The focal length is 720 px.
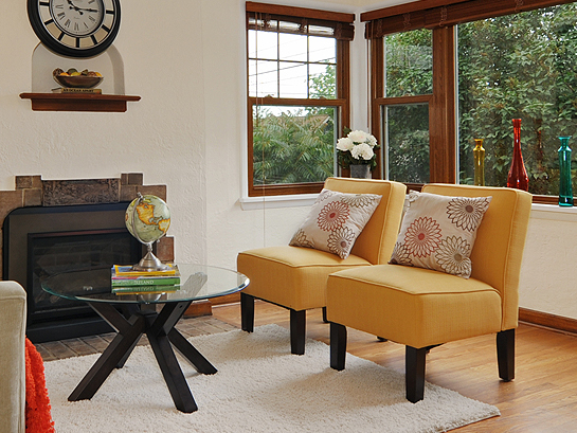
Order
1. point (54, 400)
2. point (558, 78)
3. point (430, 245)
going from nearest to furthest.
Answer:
point (54, 400) < point (430, 245) < point (558, 78)

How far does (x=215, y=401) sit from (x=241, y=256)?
1.18 meters

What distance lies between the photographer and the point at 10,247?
12.4 ft

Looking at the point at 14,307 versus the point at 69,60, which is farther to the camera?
the point at 69,60

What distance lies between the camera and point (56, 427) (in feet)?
8.67

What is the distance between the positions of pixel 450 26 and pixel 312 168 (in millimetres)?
1376

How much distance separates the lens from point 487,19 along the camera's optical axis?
15.8 feet

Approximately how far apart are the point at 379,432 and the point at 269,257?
1303 mm

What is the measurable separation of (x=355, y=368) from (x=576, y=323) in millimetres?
1554

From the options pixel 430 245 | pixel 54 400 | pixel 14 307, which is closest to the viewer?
pixel 14 307

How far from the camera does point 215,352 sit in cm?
368

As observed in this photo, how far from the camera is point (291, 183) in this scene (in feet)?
17.5

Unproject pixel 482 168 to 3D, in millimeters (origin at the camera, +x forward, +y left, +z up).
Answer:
(4868, -1224, 320)

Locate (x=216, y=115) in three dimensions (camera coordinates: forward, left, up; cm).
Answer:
(484, 49, 68)

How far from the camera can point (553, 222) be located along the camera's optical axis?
4.46m

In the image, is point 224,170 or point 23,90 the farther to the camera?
point 224,170

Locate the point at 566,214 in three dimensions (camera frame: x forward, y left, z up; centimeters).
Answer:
(437, -155, 3)

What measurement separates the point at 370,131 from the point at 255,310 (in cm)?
174

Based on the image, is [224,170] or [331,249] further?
[224,170]

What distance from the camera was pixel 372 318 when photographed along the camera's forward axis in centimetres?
323

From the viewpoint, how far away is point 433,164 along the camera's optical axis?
17.2 feet

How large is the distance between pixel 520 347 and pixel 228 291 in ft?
6.19

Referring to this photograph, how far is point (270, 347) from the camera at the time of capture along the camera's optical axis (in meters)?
3.79
